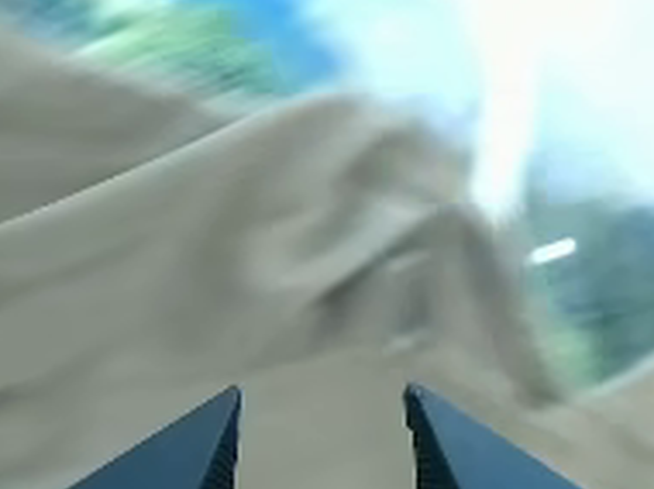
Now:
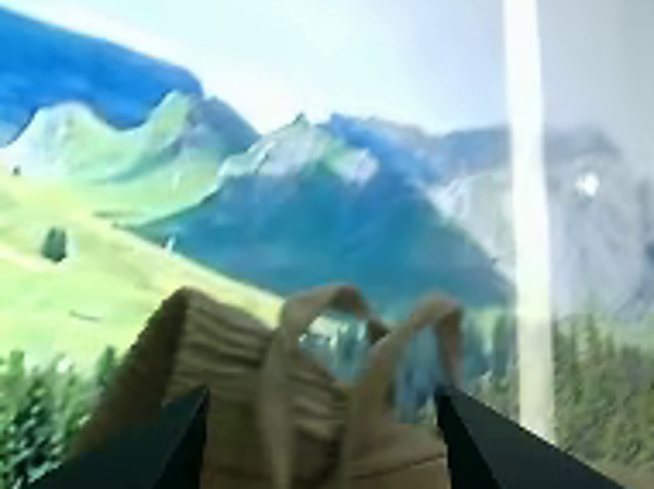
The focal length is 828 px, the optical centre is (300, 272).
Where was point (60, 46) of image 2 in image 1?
out of view
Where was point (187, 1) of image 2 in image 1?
out of view
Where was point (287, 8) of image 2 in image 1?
out of view
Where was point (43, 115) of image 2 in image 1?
out of view
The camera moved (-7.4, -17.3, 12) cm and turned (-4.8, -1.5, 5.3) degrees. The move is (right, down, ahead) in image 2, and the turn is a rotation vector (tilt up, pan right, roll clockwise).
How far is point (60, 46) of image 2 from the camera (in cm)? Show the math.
In image 1: out of view, so can't triangulate
Depth by eye ≈ 30.4 cm
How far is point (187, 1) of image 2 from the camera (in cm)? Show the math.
In image 1: out of view, so can't triangulate
Depth by eye ≈ 33.7 cm
